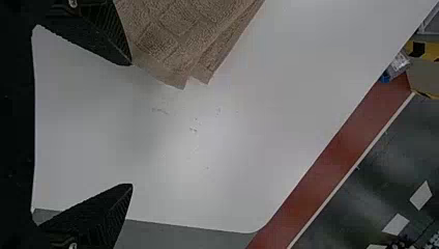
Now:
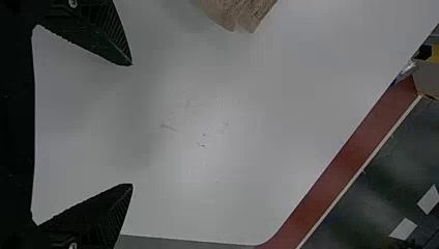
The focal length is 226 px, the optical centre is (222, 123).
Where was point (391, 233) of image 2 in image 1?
[384, 229]
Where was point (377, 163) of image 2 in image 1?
[370, 159]
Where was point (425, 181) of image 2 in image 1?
[417, 177]
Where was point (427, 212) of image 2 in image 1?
[418, 207]
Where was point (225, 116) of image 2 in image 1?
[217, 102]
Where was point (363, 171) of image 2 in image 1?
[358, 167]
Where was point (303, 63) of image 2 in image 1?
[294, 52]
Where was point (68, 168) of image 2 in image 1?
[64, 148]
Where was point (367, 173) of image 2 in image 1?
[360, 169]
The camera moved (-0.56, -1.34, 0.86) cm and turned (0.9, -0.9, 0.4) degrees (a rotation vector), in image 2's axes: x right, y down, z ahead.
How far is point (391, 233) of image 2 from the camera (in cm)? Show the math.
Same point in image 1: (384, 229)
Lens distortion: small
With the camera's turn undone = (384, 229) rotated by (-0.9, 0.9, -0.4) degrees = (391, 233)
Shift in x = 391 - 391 = 0 px, too small to triangulate
Estimated depth ~ 513.6 cm
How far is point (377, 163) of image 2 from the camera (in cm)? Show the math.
Same point in image 1: (370, 159)
Lens distortion: small
With the camera's turn undone = (370, 159) rotated by (-0.9, 0.9, -0.4) degrees = (376, 162)
Shift in x = 376 - 377 = -1 px, too small to triangulate
Estimated depth ~ 282.1 cm
